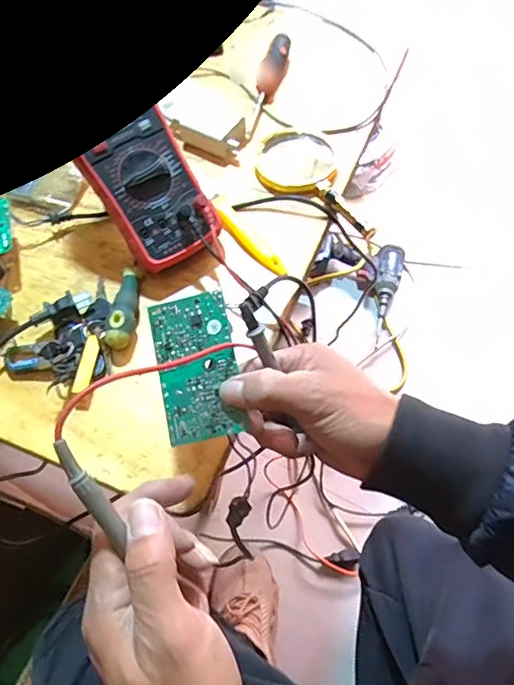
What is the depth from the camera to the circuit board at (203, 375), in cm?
33.8
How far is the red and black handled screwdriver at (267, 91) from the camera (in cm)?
58.7
